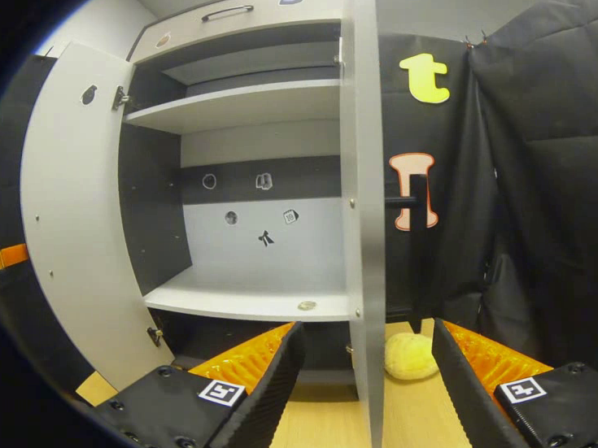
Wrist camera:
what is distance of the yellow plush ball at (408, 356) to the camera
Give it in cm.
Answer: About 52 centimetres.
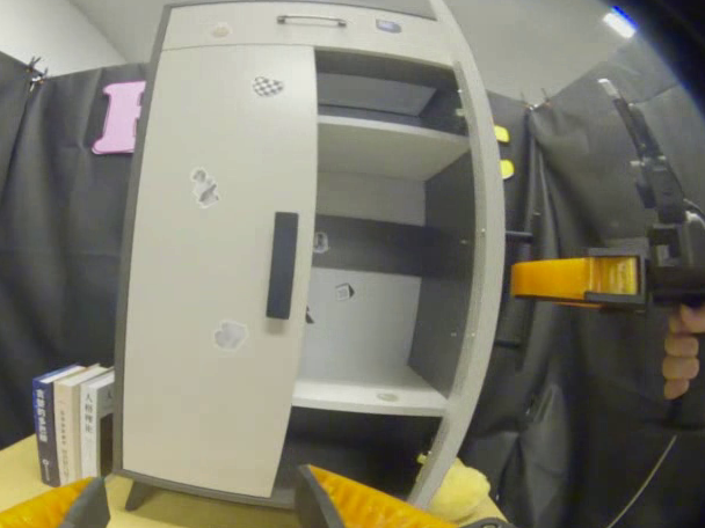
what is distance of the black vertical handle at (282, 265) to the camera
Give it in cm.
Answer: About 46 centimetres.
